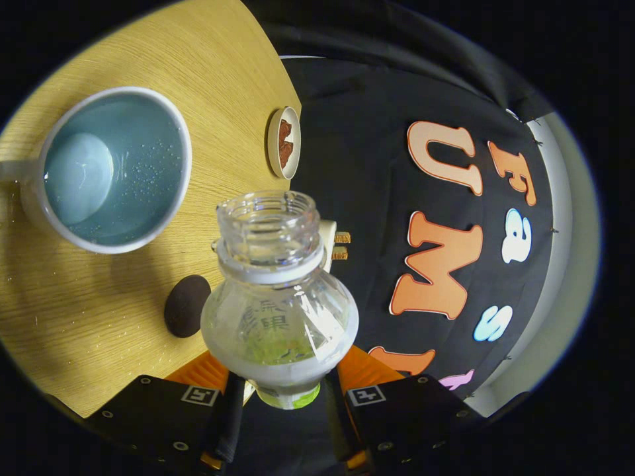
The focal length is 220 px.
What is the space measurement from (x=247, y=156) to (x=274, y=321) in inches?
15.67

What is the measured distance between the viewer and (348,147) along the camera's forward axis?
24.97 inches

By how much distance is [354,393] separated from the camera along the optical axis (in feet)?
0.219

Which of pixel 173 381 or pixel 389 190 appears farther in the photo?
pixel 389 190

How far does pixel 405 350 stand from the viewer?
0.605 metres

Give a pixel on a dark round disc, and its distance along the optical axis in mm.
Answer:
(186, 305), 259 mm

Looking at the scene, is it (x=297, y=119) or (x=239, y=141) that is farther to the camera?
(x=297, y=119)

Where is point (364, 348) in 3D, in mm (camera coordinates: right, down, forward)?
(170, 412, 618)

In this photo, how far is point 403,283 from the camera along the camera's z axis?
1.983 ft

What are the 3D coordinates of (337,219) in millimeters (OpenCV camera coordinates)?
(60, -63, 634)

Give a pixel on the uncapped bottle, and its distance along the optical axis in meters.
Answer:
(277, 305), 0.072 meters

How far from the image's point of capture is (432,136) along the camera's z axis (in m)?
0.597

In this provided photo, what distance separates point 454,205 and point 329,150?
0.447 meters

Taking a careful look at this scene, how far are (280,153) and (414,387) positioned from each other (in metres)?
0.545

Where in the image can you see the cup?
(112, 168)

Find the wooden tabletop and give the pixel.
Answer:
(75, 317)

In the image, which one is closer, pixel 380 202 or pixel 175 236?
pixel 175 236

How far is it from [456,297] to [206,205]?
0.749 meters

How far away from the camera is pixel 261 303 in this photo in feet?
0.236

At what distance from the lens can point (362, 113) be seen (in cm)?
62.8

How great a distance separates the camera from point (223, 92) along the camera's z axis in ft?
0.808
